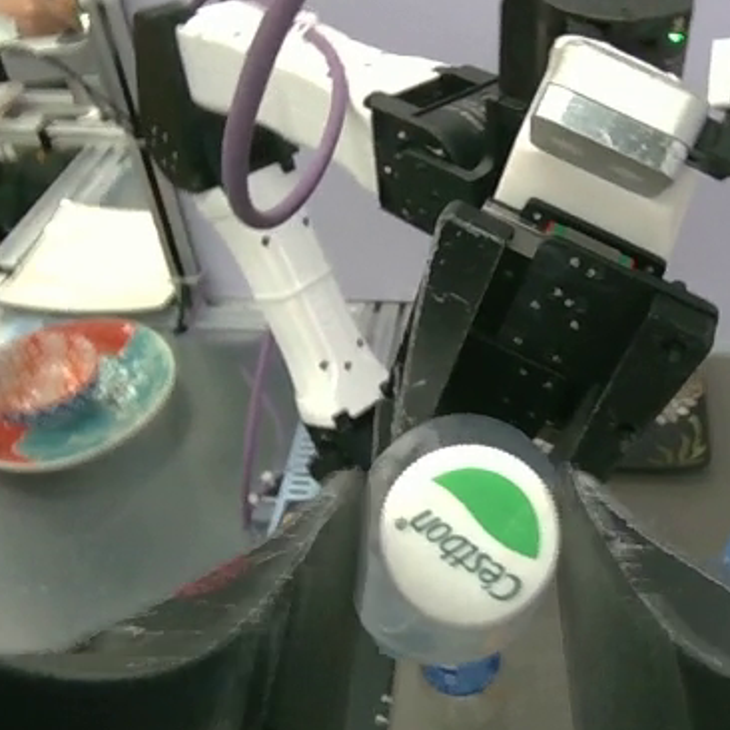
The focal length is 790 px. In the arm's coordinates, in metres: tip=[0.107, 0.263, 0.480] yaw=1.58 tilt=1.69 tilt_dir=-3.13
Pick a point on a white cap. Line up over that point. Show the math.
White cap: at (467, 513)
Going straight down, the gripper lands at: (462, 487)
Offset right in the picture ≈ 0.001 m
Offset up in the picture ≈ -0.014 m
Picture right, in the arm's axes = (cos(yaw), sin(yaw)) = (cos(1.58), sin(1.58)) = (-0.009, 1.000)
Picture up, in the arm's axes = (-sin(yaw), cos(yaw)) = (-1.000, -0.009)
Move = offset right × picture right + offset up × picture up = 0.001 × (-0.009, 1.000) + (-0.014) × (-1.000, -0.009) = (0.014, 0.001) m
Target = tip + move = (0.107, 0.263) + (0.014, 0.001) = (0.121, 0.264) m
Length of the move = √(0.014² + 0.001²) = 0.014 m
Lined up already (within 0.02 m)? 0.014 < 0.02, so yes
